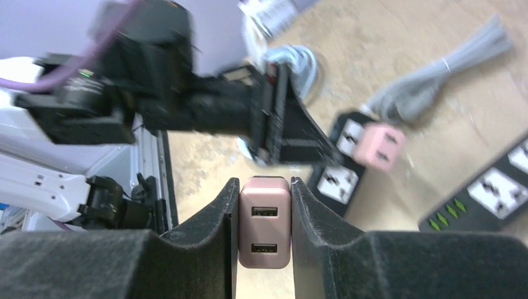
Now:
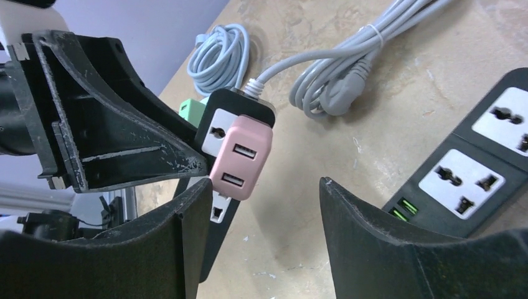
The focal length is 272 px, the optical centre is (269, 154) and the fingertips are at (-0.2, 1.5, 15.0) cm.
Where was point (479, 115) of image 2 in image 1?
[513, 150]
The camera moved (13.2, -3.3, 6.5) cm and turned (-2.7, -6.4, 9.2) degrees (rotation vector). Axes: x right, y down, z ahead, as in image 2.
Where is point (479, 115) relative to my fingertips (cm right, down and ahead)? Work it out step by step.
Same point in image 1: (513, 150)
Lens distortion: small
Without the rotation = (513, 150) rotated by (2.7, 6.4, -9.2) degrees = (570, 89)
Parallax in x = 570 − 479 = 91 px
Pixels from centre = 570 − 269 = 301 px
Depth = (focal length × move right − pixels from centre × move ahead) ÷ parallax = (272 × 13.2 − 301 × 6.5) ÷ 91 = (3590.4 − 1956.5) ÷ 91 = 1633.9 ÷ 91 = 18.0 cm
Right of the camera ≈ 14.2 cm
Down from the camera ≈ -2.6 cm
From the fingertips = (right, down, depth) − fingertips = (14.2, -2.6, 18.0) − (-0.2, 1.5, 15.0) = (14.4, -4.1, 3.0) cm
Would the fingertips close on that exact spot? no
